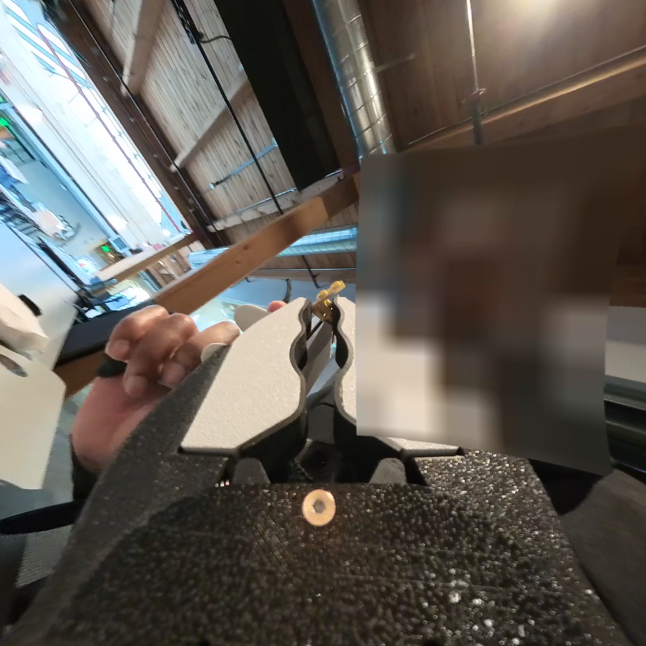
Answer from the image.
<question>Estimate the distance between the camera and point x=205, y=39. I need it in meters.</question>
<answer>About 2.94 m</answer>
<question>Please tell me the depth of point x=196, y=79 as seen from the camera. I need it in meters.</question>
<answer>About 3.54 m</answer>
<question>Find the distance between point x=34, y=121 and the camera. I need it in meters.</question>
<answer>About 4.14 m</answer>
<question>Find the depth of point x=541, y=33. I need it in meters.</question>
<answer>About 1.51 m</answer>
<question>Work out which of point x=10, y=170 and point x=632, y=596 is closer to the camera.</question>
<answer>Point x=632, y=596</answer>
<question>Estimate the camera's range to point x=280, y=291. I need it in meters.</question>
<answer>About 4.48 m</answer>
